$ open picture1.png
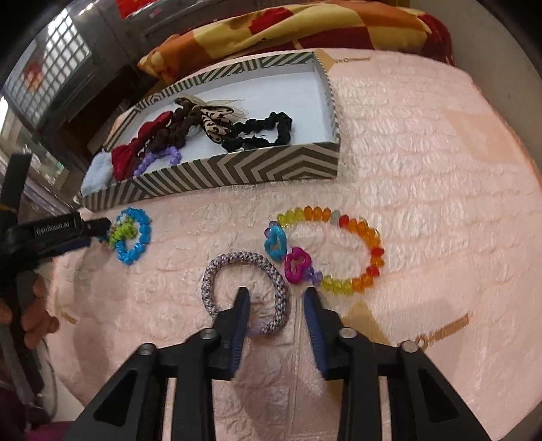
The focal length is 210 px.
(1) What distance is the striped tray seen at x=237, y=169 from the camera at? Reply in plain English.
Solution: From where the picture was taken, the striped tray seen at x=237, y=169 is about 14.7 cm away.
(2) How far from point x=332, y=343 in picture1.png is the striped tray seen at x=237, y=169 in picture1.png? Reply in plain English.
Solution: The distance separating the striped tray seen at x=237, y=169 in picture1.png and point x=332, y=343 in picture1.png is roughly 12.9 cm.
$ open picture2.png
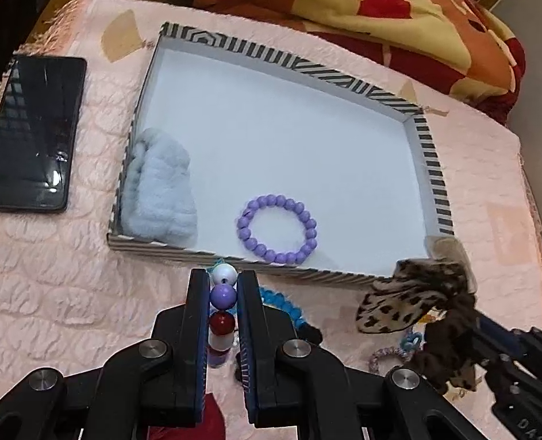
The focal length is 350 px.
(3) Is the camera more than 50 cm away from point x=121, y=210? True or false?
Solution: false
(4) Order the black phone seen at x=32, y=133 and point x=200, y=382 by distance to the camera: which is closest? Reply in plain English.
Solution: Between the black phone seen at x=32, y=133 and point x=200, y=382, the one more in the foreground is point x=200, y=382.
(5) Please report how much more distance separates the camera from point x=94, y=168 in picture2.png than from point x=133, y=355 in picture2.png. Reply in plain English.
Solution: Relative to the camera, point x=94, y=168 in picture2.png is deeper than point x=133, y=355 in picture2.png by 18.5 cm.
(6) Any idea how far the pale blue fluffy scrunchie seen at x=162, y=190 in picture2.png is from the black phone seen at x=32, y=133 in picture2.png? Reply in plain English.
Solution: Between the pale blue fluffy scrunchie seen at x=162, y=190 in picture2.png and the black phone seen at x=32, y=133 in picture2.png, the distance is 13.0 cm.
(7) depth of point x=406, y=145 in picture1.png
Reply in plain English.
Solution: The camera is separated from point x=406, y=145 in picture1.png by 15.4 cm.
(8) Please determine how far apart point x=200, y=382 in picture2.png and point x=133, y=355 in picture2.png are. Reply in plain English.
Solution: Point x=133, y=355 in picture2.png lies at a distance from point x=200, y=382 in picture2.png of about 1.6 cm.
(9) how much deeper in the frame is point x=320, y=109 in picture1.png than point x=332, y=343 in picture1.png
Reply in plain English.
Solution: The depth of point x=320, y=109 in picture1.png exceeds that of point x=332, y=343 in picture1.png by 11.3 cm.
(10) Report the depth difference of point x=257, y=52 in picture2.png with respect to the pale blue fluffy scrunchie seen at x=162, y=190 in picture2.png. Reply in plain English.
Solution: Along the optical axis, point x=257, y=52 in picture2.png is offset behind the pale blue fluffy scrunchie seen at x=162, y=190 in picture2.png by 11.1 cm.
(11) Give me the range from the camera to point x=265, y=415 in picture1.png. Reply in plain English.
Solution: From the look of it, point x=265, y=415 in picture1.png is 9.7 cm from the camera.
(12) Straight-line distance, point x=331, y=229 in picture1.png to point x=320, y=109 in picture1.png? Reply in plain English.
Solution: The real-world distance between point x=331, y=229 in picture1.png and point x=320, y=109 in picture1.png is approximately 14.0 cm.
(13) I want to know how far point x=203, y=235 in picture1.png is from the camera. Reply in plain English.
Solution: The photo places point x=203, y=235 in picture1.png at a depth of 15.7 cm.
